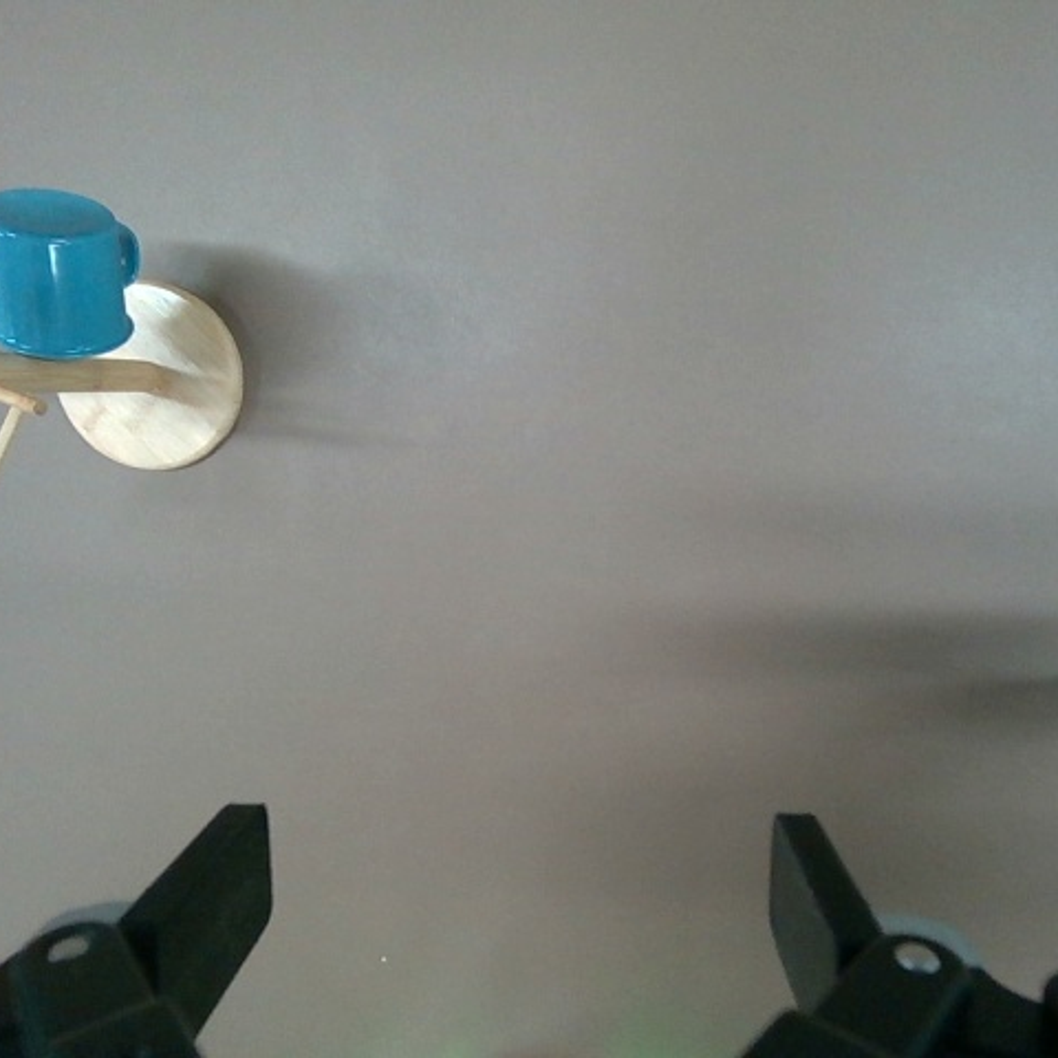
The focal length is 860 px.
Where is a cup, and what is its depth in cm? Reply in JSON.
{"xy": [62, 258], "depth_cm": 44.6}
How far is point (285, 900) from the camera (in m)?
0.683
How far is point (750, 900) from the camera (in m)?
0.674
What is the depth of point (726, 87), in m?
0.569
